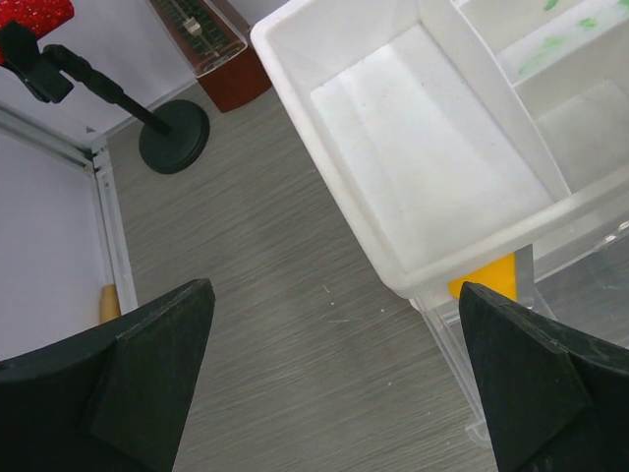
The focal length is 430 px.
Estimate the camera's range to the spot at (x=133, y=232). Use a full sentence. The spot at (x=133, y=232) appears at a camera distance of 60 centimetres.
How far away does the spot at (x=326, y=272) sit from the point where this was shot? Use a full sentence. From the lens, the spot at (x=326, y=272) is about 47 centimetres away.
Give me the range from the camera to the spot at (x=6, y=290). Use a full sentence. The estimated depth of the spot at (x=6, y=290) from the camera is 49 centimetres.
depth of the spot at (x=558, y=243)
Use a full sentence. The z-distance from the camera to the spot at (x=558, y=243) is 27 centimetres.
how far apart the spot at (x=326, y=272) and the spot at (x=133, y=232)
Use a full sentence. The vector from the spot at (x=326, y=272) to the spot at (x=133, y=232) has a length of 29 centimetres.
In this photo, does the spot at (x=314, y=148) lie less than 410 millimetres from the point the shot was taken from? Yep
